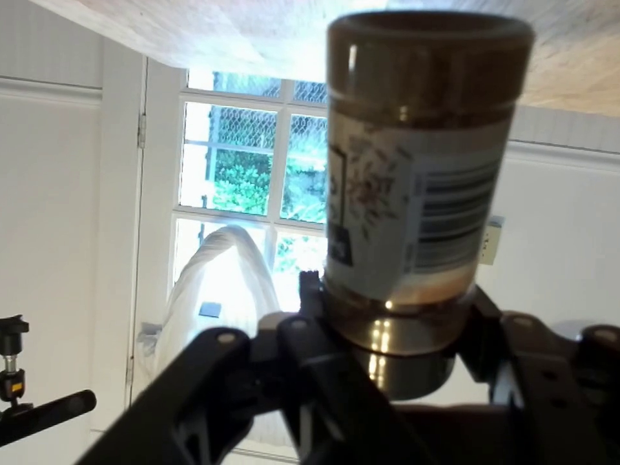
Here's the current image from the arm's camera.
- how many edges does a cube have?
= 12 edges
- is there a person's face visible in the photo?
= no, there isn't
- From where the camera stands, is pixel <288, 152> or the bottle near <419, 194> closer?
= bottle near <419, 194>
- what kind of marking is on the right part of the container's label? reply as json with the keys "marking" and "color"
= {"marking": "barcode with parallel stripes", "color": "dark"}
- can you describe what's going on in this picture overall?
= a dark gripper is in the foreground with a labeled container right in front of the camera. behind it there's a white room with a paned window or glass door letting in bright light, and some greenery outside. a wooden surface shows along the top of the view.
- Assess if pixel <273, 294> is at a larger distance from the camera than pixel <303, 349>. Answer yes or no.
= Yes.
